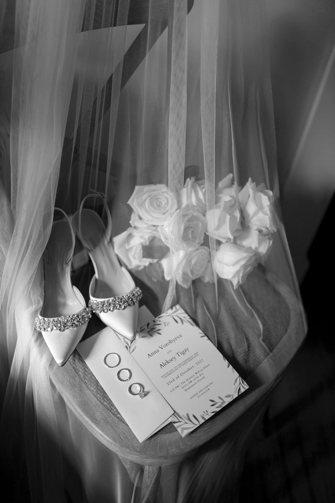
**Question:** What's the distance to the bouquet of white roses at pixel x=195, y=228 from the camera position, in cm? Leave out the unit.
**Answer:** 76.0

**Question:** Which is further into the scene, the white high heel shoe at pixel x=61, y=295 or the spot at pixel x=84, y=75?
**Answer:** white high heel shoe at pixel x=61, y=295

**Question:** From the camera, how far is the spot at pixel x=296, y=134, in cm? Leave out the unit.
**Answer:** 106.0

**Question:** How far does the spot at pixel x=250, y=61 lie from the point of view of this shot, in cm? Leave out the unit.
**Answer:** 72.4

